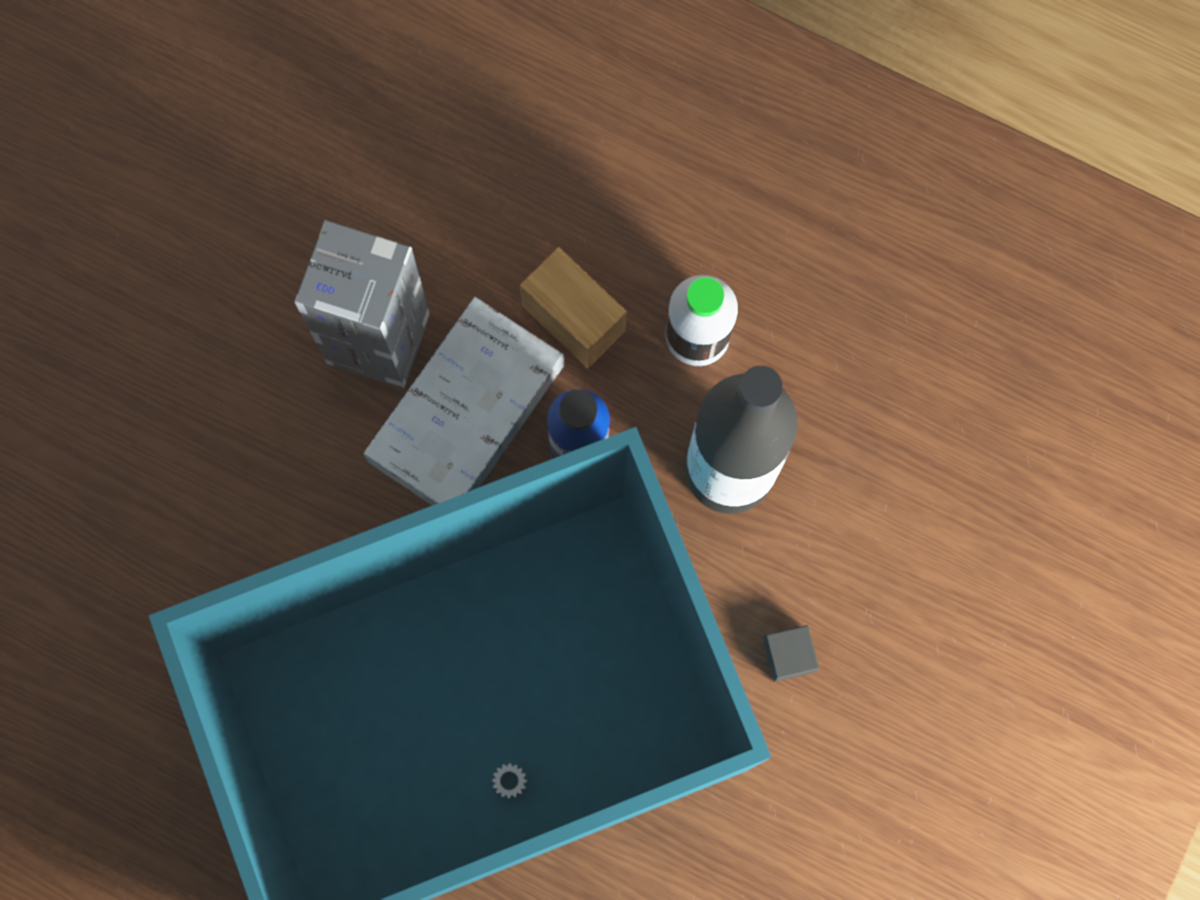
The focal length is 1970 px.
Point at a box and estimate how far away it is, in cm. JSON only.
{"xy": [465, 406], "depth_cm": 164.2}
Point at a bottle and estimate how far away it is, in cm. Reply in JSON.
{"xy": [576, 421], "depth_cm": 154.8}
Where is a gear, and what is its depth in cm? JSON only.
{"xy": [502, 773], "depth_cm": 160.0}
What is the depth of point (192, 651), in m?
1.492
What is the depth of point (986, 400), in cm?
168.8
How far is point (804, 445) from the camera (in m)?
1.678
